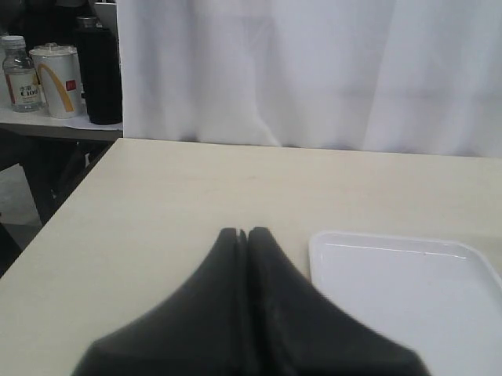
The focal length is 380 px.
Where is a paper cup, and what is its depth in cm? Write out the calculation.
Pixel: (56, 62)
Opposite edges: (50, 43), (74, 116)
Apparent span = sqrt((74 - 50)^2 + (116 - 43)^2) = 77 px
True span ≈ 15.1 cm
Depth = focal length * true span / apparent span = 380 * 15.1 / 77 = 74.5 cm
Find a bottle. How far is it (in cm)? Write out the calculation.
Pixel: (21, 78)
Opposite edges: (11, 36), (29, 111)
Apparent span = sqrt((29 - 11)^2 + (111 - 36)^2) = 77 px
True span ≈ 15.6 cm
Depth = focal length * true span / apparent span = 380 * 15.6 / 77 = 77.0 cm
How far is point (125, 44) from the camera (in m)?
0.61
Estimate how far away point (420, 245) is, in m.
0.45
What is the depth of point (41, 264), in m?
0.41
